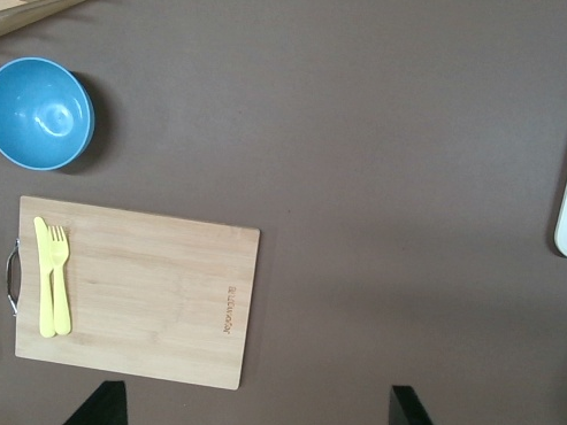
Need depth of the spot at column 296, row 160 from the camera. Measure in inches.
About 23.8 inches.
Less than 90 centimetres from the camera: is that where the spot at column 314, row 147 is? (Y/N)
Y.
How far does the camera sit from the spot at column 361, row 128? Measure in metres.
It's roughly 0.599 metres from the lens.
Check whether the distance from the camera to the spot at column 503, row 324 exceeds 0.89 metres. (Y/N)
N.
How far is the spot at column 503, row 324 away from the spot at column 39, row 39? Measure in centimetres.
I get 74.3 centimetres.
